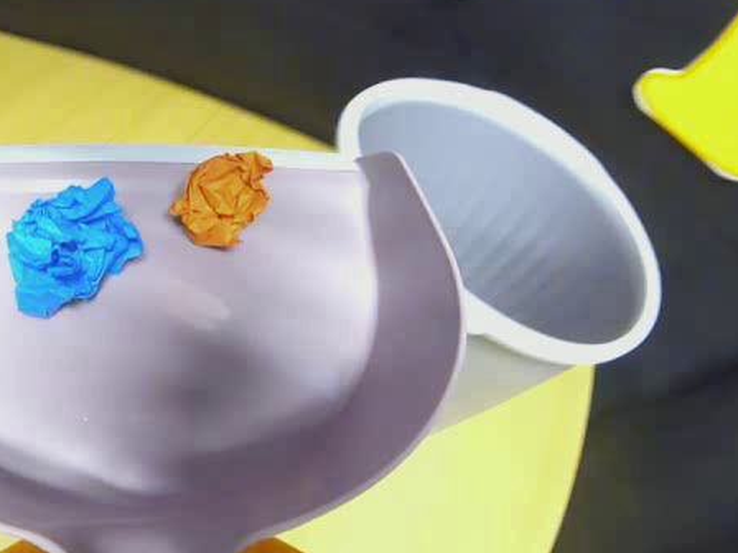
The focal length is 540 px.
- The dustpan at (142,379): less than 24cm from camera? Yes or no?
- yes
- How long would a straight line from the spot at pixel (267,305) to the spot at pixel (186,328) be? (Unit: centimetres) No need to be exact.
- 3cm
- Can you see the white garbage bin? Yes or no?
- yes
